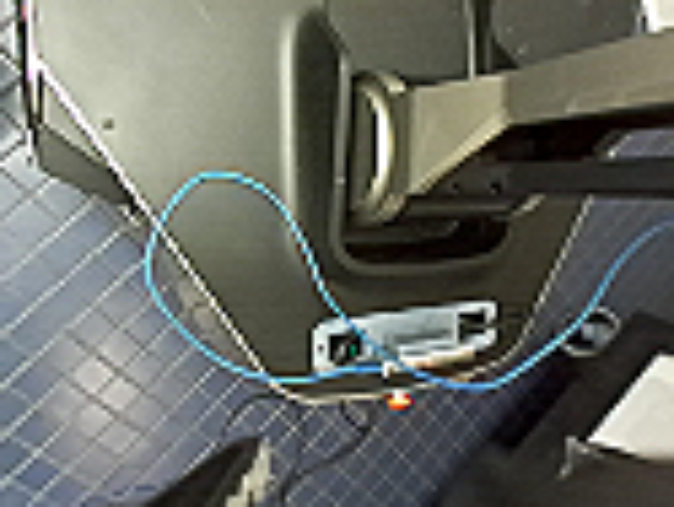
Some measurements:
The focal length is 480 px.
Query: The point at (310,105) and the point at (288,374): distance?
A) 24.0 cm
B) 3.8 cm
C) 7.1 cm
D) 13.0 cm
Result: A
Query: Tell me how much more distant the point at (649,310) is than the point at (277,250).
A) 79.9 cm
B) 43.9 cm
C) 24.2 cm
Result: A
Query: Judging from the image, how far is the point at (649,310) from the point at (283,196)?
A) 78.6 cm
B) 116.7 cm
C) 173.0 cm
D) 256.7 cm
Result: B
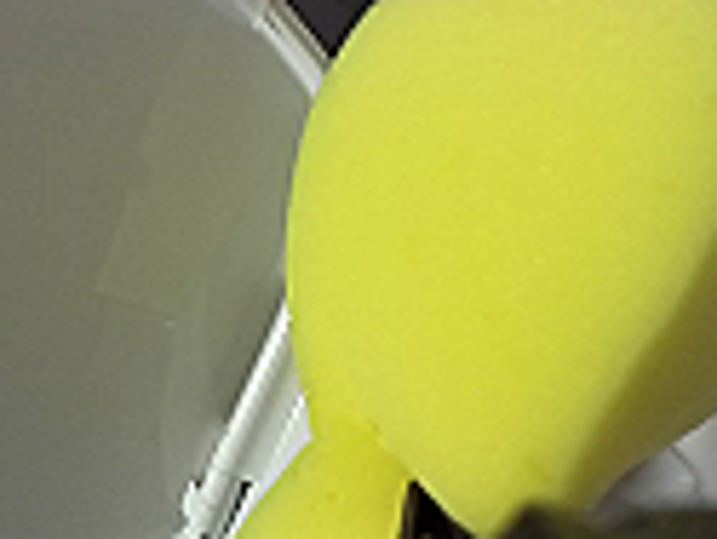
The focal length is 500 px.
Query: The point at (20,88) and the point at (203,438): distance?
A) 118.5 cm
B) 64.9 cm
C) 19.4 cm
D) 35.5 cm
Result: C
Query: Judging from the image, how far is the point at (186,88) from the point at (54,352)?
A) 9.3 cm
B) 13.9 cm
Result: B
